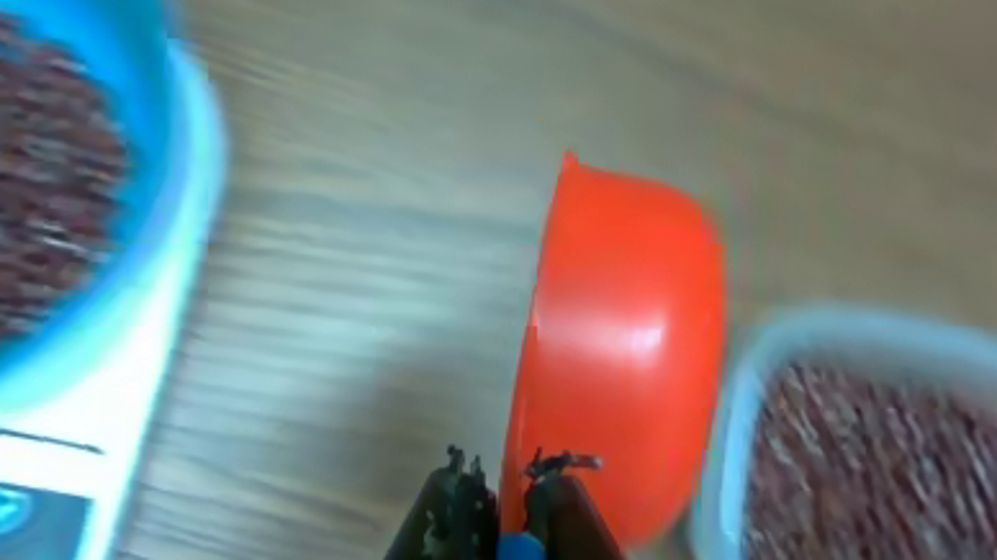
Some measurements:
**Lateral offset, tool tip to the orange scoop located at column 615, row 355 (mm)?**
right by 12 mm

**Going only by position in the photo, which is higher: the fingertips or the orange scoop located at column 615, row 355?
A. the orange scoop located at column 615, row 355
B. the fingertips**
A.

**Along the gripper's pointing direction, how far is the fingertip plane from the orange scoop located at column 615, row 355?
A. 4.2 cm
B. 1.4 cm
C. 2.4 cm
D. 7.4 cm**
C.

